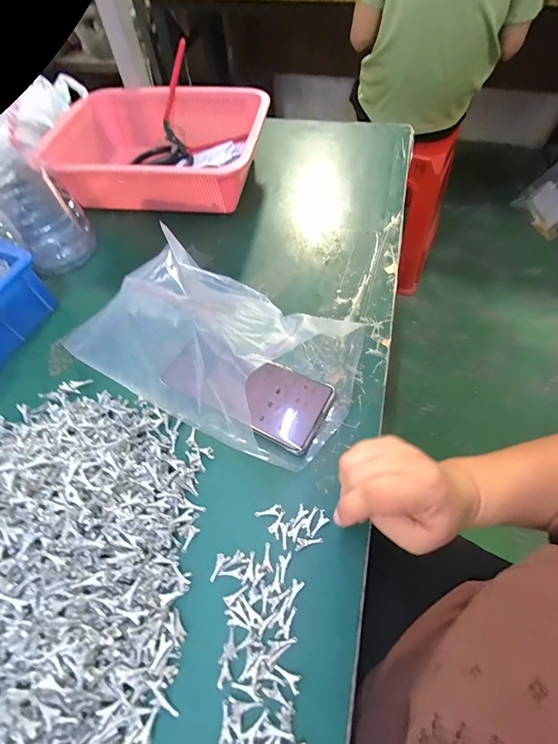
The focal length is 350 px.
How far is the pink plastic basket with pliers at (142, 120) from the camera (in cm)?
51.4
